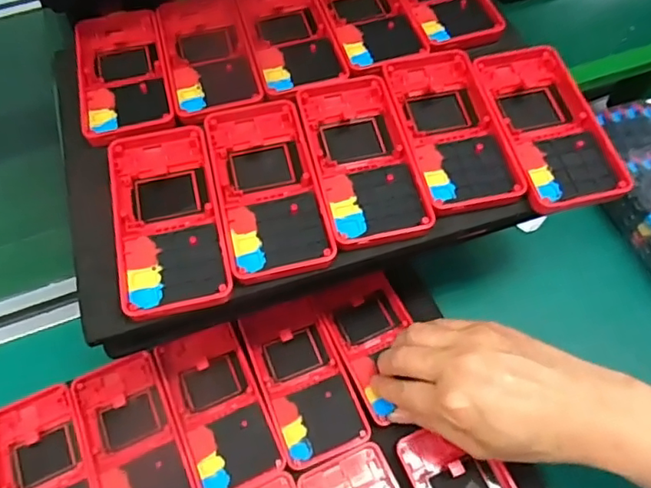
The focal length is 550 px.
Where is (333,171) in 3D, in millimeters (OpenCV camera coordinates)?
(5, -47, 353)

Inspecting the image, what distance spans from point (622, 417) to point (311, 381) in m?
0.201

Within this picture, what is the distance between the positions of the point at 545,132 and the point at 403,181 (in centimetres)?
10.5

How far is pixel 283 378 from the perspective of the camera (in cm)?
42.5

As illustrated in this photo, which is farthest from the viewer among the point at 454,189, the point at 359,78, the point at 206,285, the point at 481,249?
the point at 481,249

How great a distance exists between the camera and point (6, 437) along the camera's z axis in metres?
0.394

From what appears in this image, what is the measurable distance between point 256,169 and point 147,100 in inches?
3.95

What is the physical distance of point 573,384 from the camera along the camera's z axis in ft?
1.098

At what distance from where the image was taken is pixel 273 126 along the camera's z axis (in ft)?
1.209

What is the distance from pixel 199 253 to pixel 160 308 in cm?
3.8

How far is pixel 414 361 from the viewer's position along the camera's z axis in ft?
1.199

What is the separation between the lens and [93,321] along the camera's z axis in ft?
1.008

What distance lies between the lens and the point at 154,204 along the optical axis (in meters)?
0.345

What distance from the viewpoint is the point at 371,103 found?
380mm

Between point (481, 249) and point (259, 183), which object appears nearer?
point (259, 183)

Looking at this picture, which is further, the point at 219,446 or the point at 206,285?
the point at 219,446

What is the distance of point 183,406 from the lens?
410mm

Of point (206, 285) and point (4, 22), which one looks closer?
point (206, 285)

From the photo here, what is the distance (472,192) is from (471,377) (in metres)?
0.112

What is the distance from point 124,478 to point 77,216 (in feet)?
0.606

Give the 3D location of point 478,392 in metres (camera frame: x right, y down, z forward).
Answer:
(0.089, 0.086, 0.332)

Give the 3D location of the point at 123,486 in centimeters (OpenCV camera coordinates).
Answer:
(-13.9, 16.6, 38.0)

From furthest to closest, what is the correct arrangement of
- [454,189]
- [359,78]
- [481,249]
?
[481,249], [359,78], [454,189]
